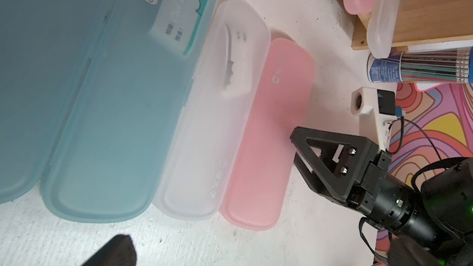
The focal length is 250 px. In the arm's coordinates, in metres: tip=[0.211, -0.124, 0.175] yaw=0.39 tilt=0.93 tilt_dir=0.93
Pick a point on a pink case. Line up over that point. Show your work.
Pink case: pixel (263, 165)
Spot straight below the gripper: (120, 173)
Offset right in the image ~ 0.163 m
Offset up in the image ~ -0.027 m, after correcting for the viewing angle (in raw pixels, the point is above the landing spot)
Image right, in the arm's axes = (cos(yaw), sin(yaw)) = (cos(0.39), sin(0.39)) = (0.925, 0.380)
Image up, in the arm's axes = (-sin(yaw), cos(yaw)) = (-0.380, 0.925)
Move = offset right * image right + offset up * image up = 0.163 * (0.925, 0.380) + (-0.027) * (-0.380, 0.925) = (0.161, 0.037) m
New position = tip + move = (0.211, -0.124) + (0.161, 0.037) = (0.372, -0.087) m
Length of the move = sqrt(0.161**2 + 0.037**2) = 0.165 m
Lined up before moving (within 0.02 m)? 0.165 >= 0.02, so no
